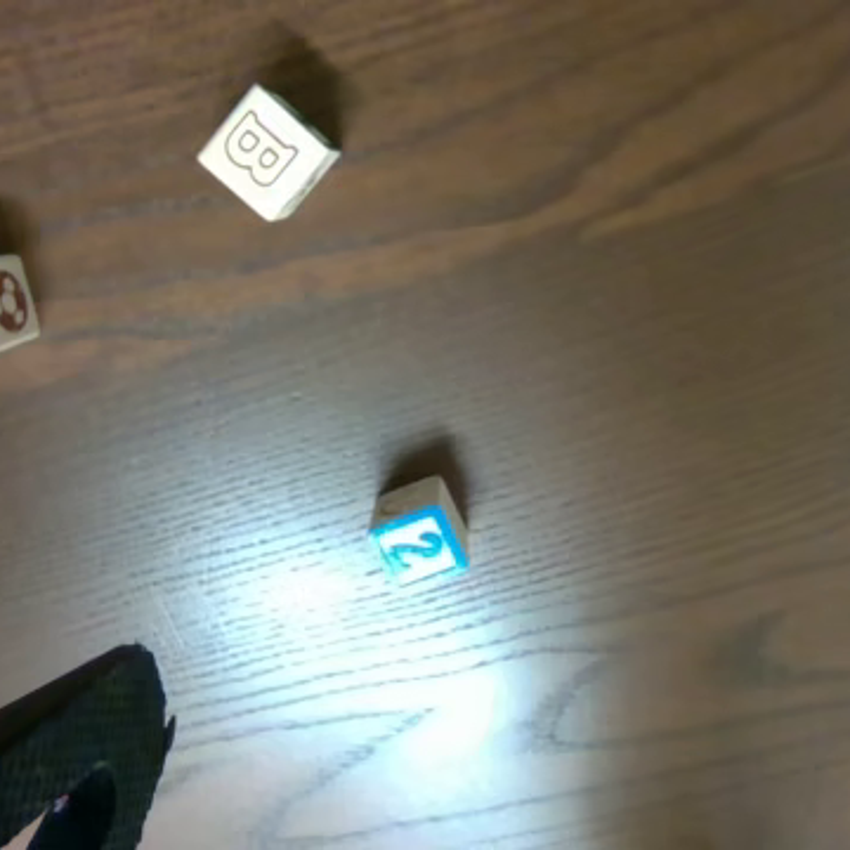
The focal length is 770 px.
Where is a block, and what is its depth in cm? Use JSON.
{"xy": [265, 154], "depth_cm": 24.0}
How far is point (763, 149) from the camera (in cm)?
28.2
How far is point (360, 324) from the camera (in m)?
0.29
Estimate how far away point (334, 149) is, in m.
0.25
